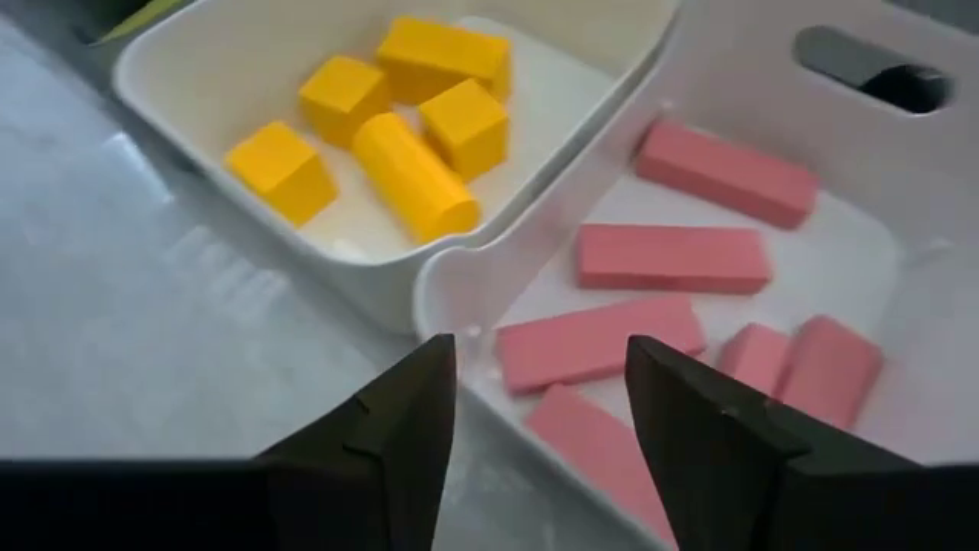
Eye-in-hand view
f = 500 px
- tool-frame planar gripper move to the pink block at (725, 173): right 9.6cm / up 2.1cm
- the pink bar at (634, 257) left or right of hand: right
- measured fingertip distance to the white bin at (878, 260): 19.5cm
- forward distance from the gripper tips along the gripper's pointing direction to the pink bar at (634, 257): 9.9cm
